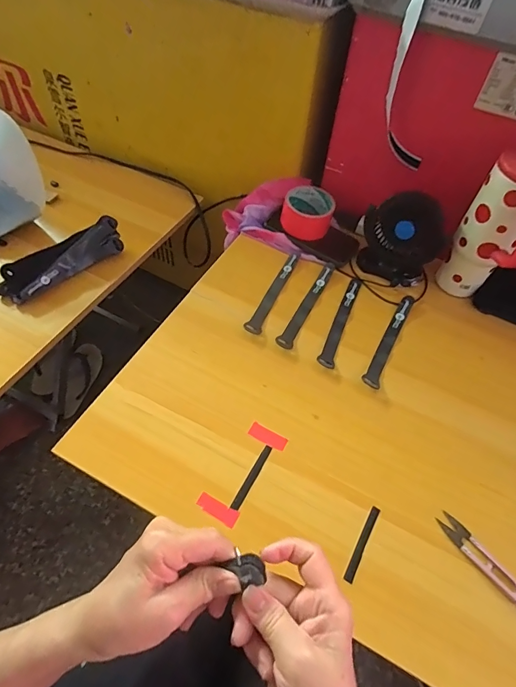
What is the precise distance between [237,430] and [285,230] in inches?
14.77

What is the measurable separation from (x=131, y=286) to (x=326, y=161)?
0.753 m

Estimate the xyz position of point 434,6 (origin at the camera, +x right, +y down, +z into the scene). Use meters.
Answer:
(0.211, -0.404, 0.472)

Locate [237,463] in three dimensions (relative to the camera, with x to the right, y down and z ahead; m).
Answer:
(-0.025, 0.145, 0.474)

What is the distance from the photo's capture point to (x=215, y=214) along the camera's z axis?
893 millimetres

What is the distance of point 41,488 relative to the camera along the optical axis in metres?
0.976

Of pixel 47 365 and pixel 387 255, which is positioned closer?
pixel 387 255

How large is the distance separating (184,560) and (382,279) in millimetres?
535

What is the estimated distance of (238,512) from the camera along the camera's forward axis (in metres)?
0.443

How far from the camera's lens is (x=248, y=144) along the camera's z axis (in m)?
0.894

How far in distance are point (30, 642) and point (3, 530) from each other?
0.816 m

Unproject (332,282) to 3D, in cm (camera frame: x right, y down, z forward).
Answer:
(12.4, -10.2, 65.6)

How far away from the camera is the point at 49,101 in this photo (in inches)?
37.01

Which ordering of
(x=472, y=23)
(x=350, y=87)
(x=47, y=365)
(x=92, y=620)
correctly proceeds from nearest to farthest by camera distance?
(x=92, y=620), (x=472, y=23), (x=350, y=87), (x=47, y=365)

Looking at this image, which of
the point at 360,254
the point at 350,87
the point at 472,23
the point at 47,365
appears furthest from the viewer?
the point at 47,365

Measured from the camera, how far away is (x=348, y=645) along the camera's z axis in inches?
10.54

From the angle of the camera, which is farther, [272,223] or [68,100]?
[68,100]

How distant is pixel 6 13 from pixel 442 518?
3.880 feet

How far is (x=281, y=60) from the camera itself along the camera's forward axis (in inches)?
31.43

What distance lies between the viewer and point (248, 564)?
0.283 meters

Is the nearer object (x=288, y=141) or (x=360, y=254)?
(x=360, y=254)

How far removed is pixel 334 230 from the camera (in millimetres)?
719

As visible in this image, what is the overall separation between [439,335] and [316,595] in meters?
0.434
